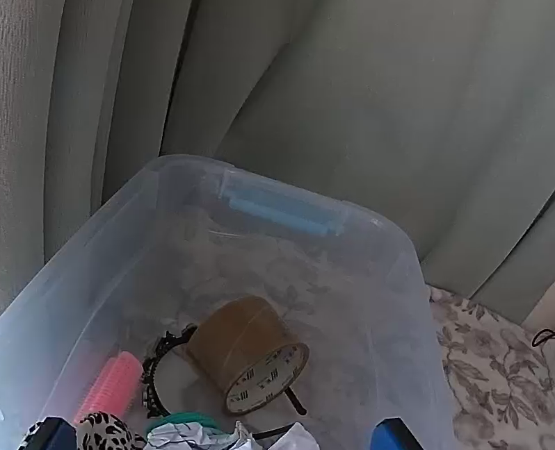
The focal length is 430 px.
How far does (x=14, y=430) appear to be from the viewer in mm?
146

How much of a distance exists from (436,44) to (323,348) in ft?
1.141

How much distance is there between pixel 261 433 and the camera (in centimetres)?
31.9

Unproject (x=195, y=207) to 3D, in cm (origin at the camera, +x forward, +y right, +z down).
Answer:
(34.6, -6.7, -1.5)

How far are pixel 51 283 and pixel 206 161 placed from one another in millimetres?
184

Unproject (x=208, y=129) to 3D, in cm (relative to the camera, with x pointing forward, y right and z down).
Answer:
(49.4, -7.9, -11.5)

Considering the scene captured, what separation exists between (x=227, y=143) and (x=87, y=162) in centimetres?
27.1

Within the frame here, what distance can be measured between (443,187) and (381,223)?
0.732 ft

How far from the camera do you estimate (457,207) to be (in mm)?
513

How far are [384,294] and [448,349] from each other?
249 mm

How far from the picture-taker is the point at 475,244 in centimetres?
52.6

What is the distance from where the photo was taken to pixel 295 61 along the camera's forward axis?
1.456 feet

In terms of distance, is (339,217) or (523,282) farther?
(523,282)

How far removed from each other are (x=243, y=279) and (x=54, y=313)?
0.686 feet

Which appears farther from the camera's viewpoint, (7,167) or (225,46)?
(225,46)

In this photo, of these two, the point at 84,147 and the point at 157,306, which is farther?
the point at 157,306

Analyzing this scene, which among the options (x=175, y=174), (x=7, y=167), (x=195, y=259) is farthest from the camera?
(x=195, y=259)

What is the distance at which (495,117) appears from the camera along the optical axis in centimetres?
44.8

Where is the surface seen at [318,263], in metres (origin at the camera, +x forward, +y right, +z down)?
(0.364, 0.035, 0.032)

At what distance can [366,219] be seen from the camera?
340 mm

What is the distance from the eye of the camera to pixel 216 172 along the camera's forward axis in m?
0.339

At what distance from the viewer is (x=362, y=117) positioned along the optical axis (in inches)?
18.37

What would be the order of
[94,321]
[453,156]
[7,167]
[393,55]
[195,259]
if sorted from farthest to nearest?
1. [453,156]
2. [393,55]
3. [195,259]
4. [94,321]
5. [7,167]
